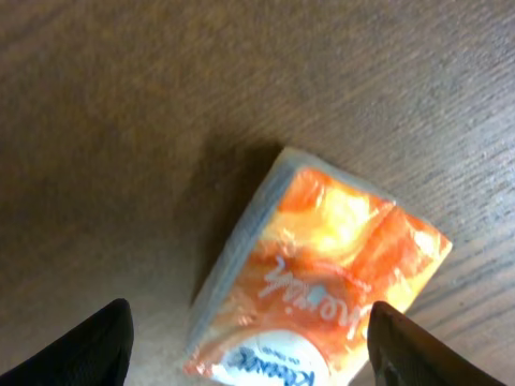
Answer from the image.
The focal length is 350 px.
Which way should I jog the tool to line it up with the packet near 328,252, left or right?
Right.
